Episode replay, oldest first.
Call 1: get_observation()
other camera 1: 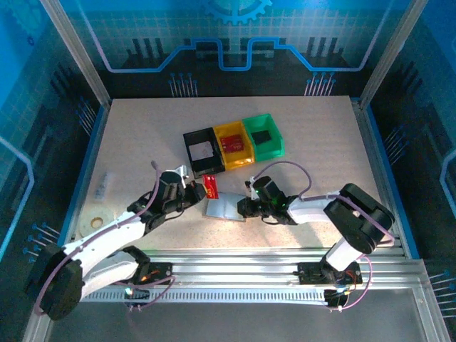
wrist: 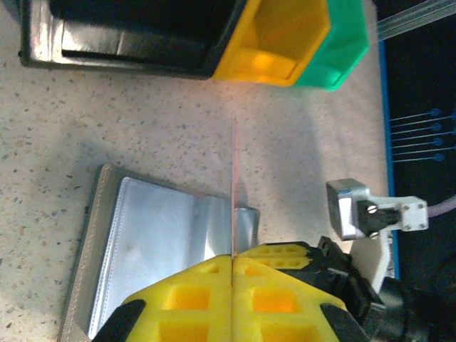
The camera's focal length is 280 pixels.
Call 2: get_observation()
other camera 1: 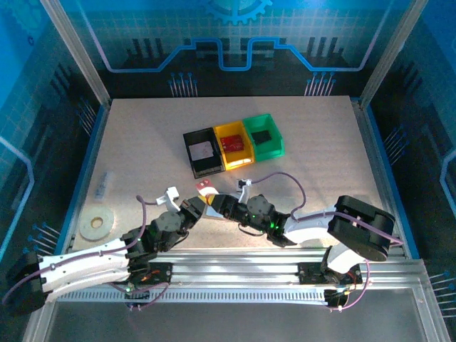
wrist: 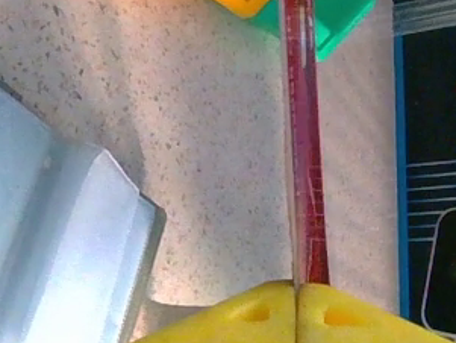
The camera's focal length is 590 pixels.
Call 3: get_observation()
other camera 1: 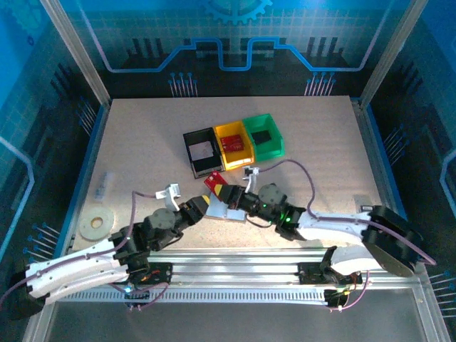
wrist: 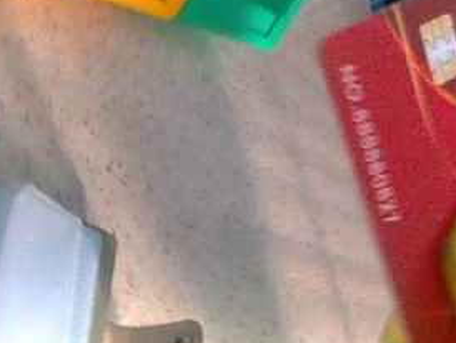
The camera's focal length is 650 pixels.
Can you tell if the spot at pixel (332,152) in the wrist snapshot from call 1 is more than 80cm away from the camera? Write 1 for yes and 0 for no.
0
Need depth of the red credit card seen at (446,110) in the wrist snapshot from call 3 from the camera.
That's 11cm.
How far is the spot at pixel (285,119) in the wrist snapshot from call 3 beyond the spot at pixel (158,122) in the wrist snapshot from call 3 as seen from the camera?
My estimate is 15cm.
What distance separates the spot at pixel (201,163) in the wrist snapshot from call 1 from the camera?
Approximately 24cm.
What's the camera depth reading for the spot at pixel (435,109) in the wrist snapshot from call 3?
11cm.
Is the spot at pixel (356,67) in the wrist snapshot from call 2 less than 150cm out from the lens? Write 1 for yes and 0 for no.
1
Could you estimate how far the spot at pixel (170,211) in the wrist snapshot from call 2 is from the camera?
Close to 33cm.
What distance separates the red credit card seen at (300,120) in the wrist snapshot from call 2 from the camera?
I'd say 8cm.
